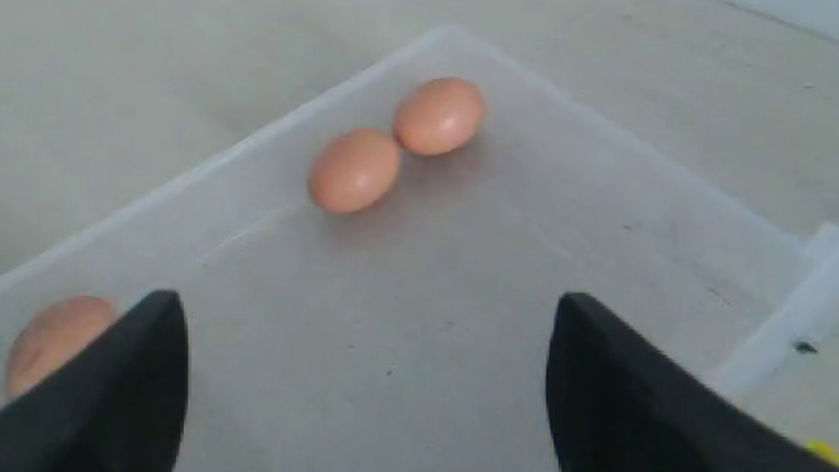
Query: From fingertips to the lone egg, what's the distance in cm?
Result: 27.5 centimetres
